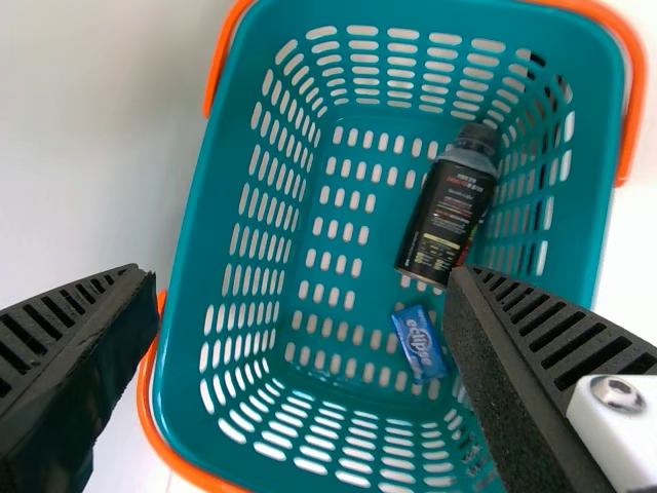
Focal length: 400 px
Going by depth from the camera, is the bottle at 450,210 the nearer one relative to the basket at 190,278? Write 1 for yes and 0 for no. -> 0
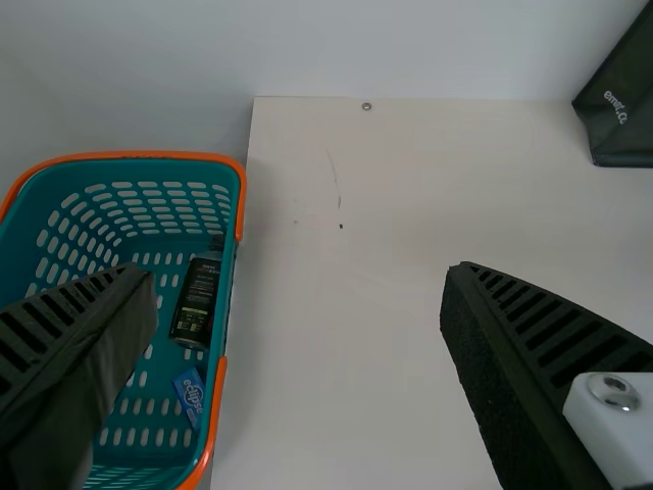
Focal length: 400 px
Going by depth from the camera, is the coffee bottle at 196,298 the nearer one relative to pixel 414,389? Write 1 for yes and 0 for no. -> 0
